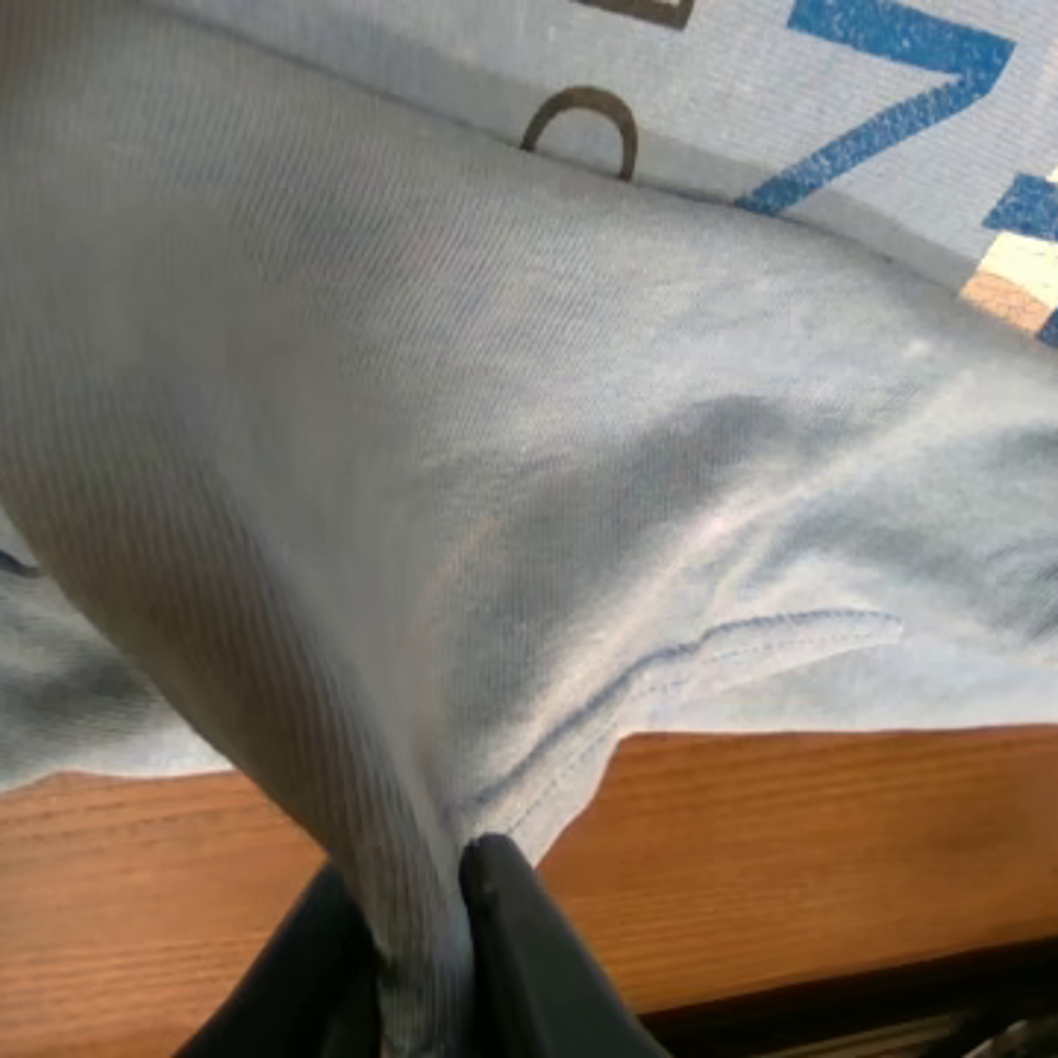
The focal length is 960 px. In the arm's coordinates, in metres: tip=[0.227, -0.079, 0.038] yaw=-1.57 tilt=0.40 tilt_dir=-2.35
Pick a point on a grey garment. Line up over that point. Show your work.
Grey garment: pixel (486, 445)
Where the gripper would land: (329, 550)
Gap right in the image: about 0.020 m
Gap up in the image: about 0.017 m
Image right, in the arm's axes = (cos(yaw), sin(yaw)) = (cos(-1.57), sin(-1.57)) = (0.001, -1.000)
Image up, in the arm's axes = (-sin(yaw), cos(yaw)) = (1.000, 0.001)
Move = gap right * image right + gap up * image up = 0.020 * (0.001, -1.000) + 0.017 * (1.000, 0.001) = (0.017, -0.020) m
Goal = tip + move = (0.227, -0.079) + (0.017, -0.020) = (0.244, -0.099) m
Distance to move = sqrt(0.017^2 + (-0.020)^2) = 0.026 m
Already lined up (within 0.02 m)? 0.026 >= 0.02, so no
